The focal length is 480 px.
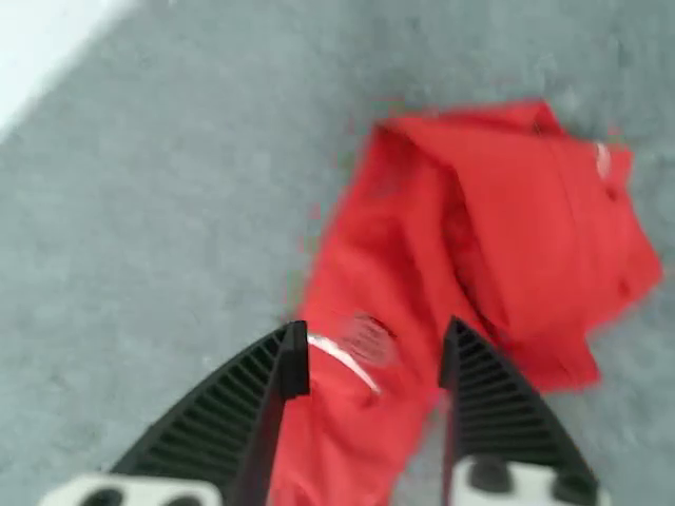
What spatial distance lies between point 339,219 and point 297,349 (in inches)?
6.45

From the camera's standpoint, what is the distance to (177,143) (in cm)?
32.2

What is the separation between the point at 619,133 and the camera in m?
0.266

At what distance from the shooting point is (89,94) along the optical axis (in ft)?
1.117

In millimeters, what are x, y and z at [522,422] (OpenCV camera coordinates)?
(35, 31, 89)

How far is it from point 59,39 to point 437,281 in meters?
0.311

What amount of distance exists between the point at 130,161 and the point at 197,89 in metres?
0.068

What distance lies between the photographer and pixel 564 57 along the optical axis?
0.911 feet

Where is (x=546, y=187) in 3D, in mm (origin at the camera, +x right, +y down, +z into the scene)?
(101, -32, 228)

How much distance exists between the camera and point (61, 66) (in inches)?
13.61

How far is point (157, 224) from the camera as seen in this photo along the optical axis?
318mm

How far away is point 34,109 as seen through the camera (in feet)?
1.145

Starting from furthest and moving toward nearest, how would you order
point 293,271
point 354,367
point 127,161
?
point 127,161
point 293,271
point 354,367

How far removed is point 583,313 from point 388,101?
165mm

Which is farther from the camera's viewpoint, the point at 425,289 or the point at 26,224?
the point at 26,224

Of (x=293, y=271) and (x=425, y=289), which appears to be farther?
(x=293, y=271)

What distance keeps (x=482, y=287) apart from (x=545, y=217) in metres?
0.046

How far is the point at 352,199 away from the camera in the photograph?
0.920 feet

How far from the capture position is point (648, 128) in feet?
0.865

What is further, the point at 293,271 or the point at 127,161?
the point at 127,161

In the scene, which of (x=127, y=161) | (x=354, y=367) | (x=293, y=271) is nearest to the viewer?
(x=354, y=367)

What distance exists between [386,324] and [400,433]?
61 millimetres

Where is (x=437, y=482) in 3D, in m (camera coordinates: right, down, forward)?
(0.057, 0.127, 0.267)
